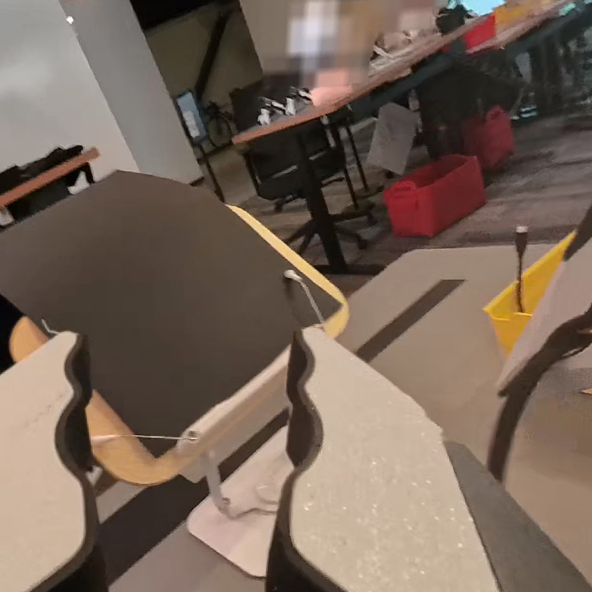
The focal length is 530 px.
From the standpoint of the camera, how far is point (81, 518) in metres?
0.068

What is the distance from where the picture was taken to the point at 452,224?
10.442 ft

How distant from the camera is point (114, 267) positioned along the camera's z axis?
605 millimetres

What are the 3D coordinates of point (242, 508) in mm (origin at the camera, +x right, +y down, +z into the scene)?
(-68, 258, 613)

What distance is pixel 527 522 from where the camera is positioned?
80 mm

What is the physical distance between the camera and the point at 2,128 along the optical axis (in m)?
4.247

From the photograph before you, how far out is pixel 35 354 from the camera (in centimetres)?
10.4

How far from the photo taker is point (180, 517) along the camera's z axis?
642 millimetres

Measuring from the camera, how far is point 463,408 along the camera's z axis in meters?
0.680

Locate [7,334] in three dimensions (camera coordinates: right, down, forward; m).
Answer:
(-1.219, 0.153, 2.041)

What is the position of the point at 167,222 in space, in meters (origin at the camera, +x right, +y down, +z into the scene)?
(-0.167, -0.089, 0.667)

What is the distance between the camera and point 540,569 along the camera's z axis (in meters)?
0.072
